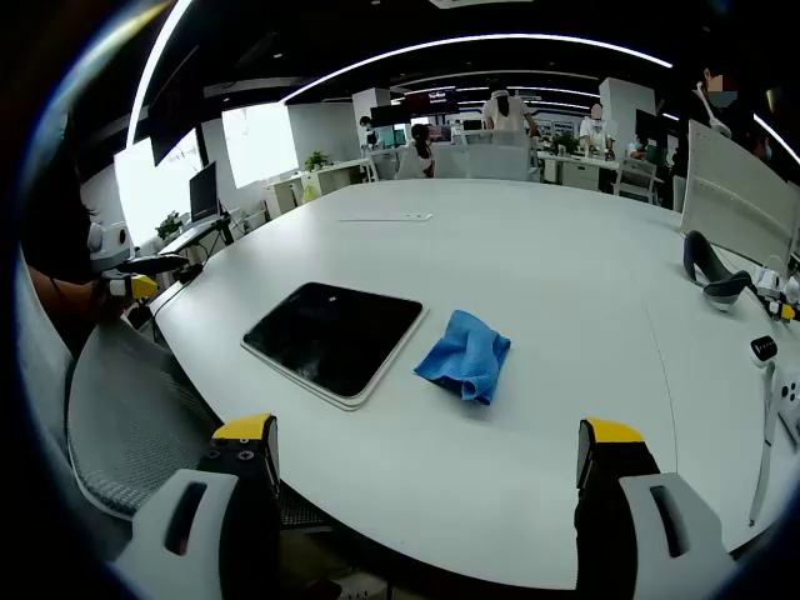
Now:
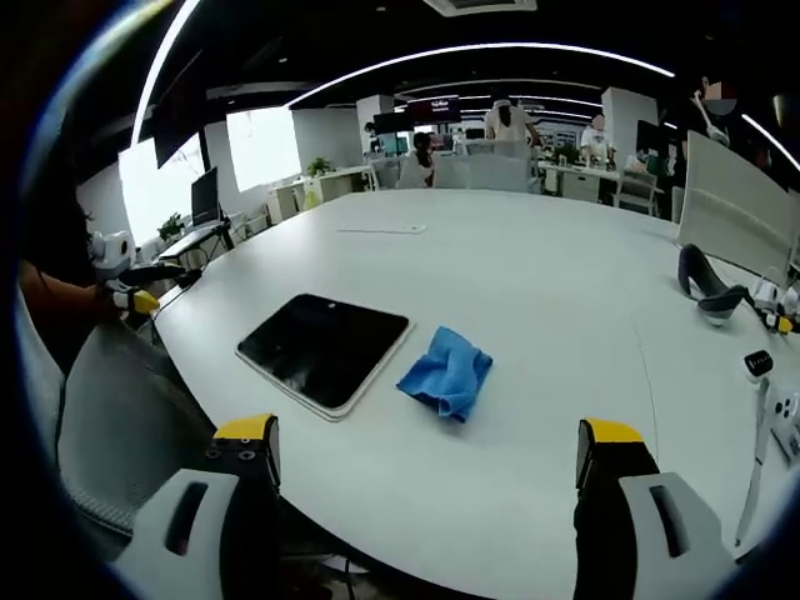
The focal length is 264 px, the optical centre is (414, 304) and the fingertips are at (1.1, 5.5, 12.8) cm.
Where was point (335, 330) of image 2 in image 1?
[345, 319]
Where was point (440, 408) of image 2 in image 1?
[464, 391]
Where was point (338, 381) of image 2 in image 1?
[352, 370]
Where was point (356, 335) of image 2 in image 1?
[369, 323]
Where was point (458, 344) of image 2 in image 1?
[476, 326]
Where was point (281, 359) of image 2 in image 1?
[289, 350]
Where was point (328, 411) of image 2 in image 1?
[343, 400]
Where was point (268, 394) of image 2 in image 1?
[277, 385]
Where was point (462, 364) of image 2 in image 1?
[482, 347]
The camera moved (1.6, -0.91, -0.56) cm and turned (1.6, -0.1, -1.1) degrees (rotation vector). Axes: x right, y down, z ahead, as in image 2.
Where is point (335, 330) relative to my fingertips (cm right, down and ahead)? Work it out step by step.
Match in image 1: (345, 319)
Lens distortion: too large to triangulate
Estimated depth ~ 33.6 cm
Right of the camera ~ -10.4 cm
Down from the camera ~ 3.5 cm
From the fingertips = (right, down, depth) - fingertips = (-10.4, 3.5, 33.6) - (1.1, 5.5, 12.8) = (-11.5, -2.0, 20.8) cm
Between the fingers? no
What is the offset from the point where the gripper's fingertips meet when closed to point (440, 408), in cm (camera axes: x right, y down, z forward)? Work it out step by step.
Match in image 1: (464, 391)
Lens distortion: small
With the camera's turn undone = (464, 391) rotated by (-1.6, 0.1, 1.1) degrees = (463, 400)
Parallax in x = 463 - 440 = 23 px
Pixels from centre = 463 - 414 = 49 px
Depth = (focal length * move right - pixels from centre * move ahead) / parallax = (264 * 1.6 - 49 * (-0.56)) / 23 = (422.4 - (-27.44)) / 23 = 449.84 / 23 = 19.6 cm
Right of the camera ~ 2.1 cm
Down from the camera ~ 8.2 cm
From the fingertips = (right, down, depth) - fingertips = (2.1, 8.2, 19.6) - (1.1, 5.5, 12.8) = (1.0, 2.7, 6.8) cm
Between the fingers? no
